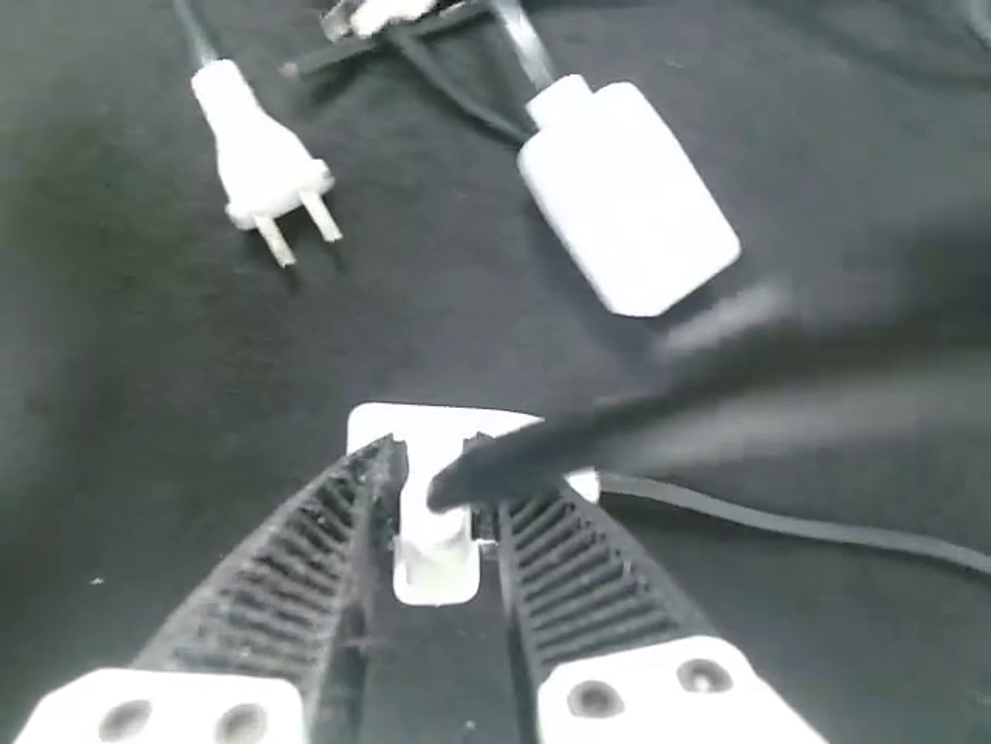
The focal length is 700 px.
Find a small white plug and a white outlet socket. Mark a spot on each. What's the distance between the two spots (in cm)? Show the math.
Small white plug: at (432, 546), depth ≈ 11.8 cm
White outlet socket: at (629, 200), depth ≈ 16.3 cm
Offset in the image plane ≈ 8.0 cm
Depth offset = 16.3 - 11.8 = 4.5 cm
Distance = √(offset in the image plane² + depth offset²) = √(8.0² + 4.5²) = 9.2 cm
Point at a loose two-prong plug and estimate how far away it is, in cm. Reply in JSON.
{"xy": [262, 163], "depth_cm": 16.8}
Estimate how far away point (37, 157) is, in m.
0.177
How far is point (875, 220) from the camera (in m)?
0.192
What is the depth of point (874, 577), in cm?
18.0
